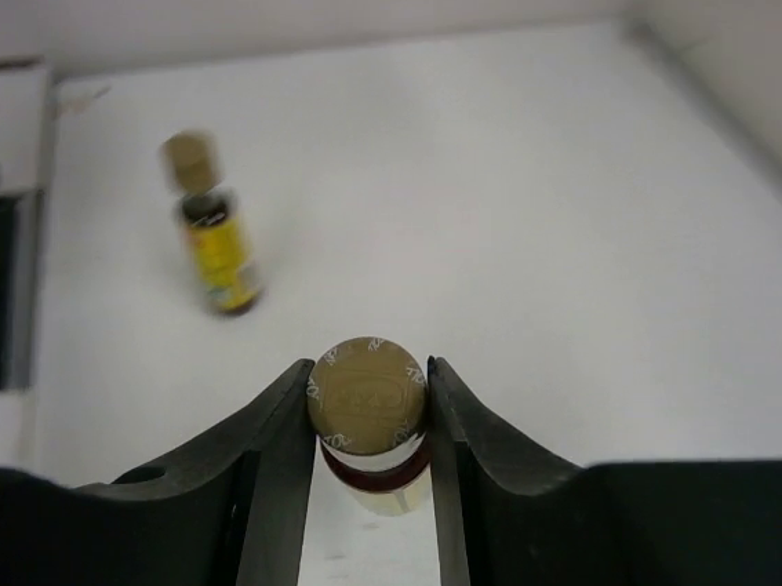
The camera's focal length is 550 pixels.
How wide is the tiny yellow bottle near column 217, row 240, so I know how far to open the claw?
Answer: 1.4 inches
Looking at this photo, what's the depth of the shaker lid near column 367, row 385?
Answer: 4.9 inches
